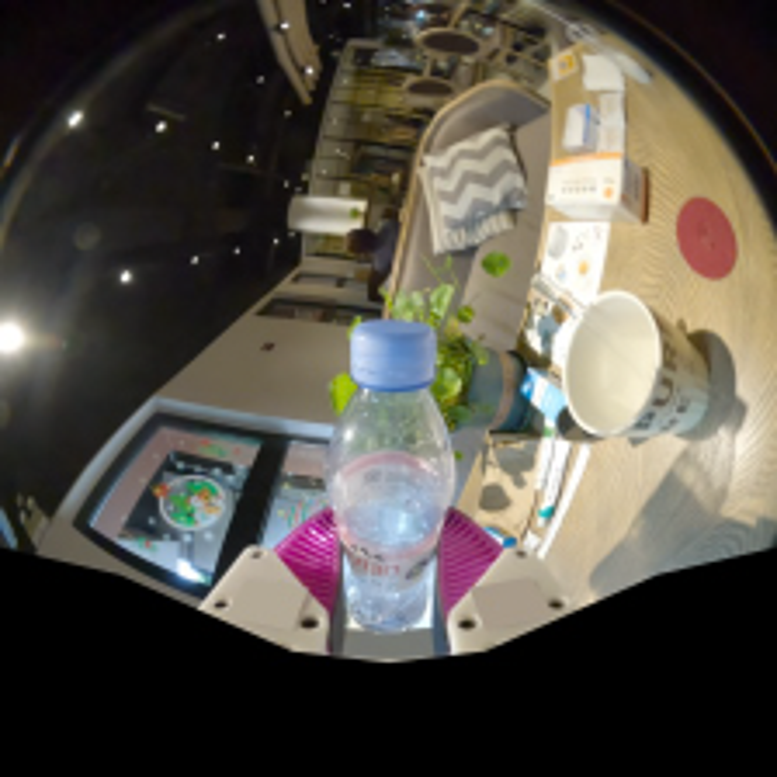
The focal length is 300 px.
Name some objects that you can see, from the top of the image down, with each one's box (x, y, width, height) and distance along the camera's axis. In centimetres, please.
1. gray chevron pillow: [423, 125, 104, 104], 88.1 cm
2. gray chevron pillow: [416, 166, 101, 91], 113.9 cm
3. white lamp shade: [288, 194, 80, 42], 435.5 cm
4. green potted plant: [330, 253, 194, 177], 38.9 cm
5. framed display screen: [257, 298, 125, 28], 402.5 cm
6. framed display screen: [76, 413, 250, 184], 119.5 cm

